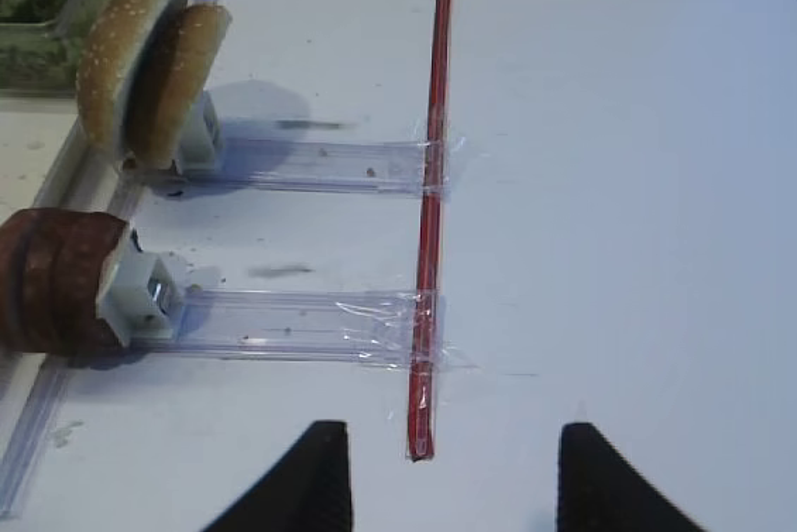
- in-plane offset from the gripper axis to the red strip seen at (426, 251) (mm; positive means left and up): (13, -44)
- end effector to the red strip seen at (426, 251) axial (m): 0.247
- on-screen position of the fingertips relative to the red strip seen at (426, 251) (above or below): below
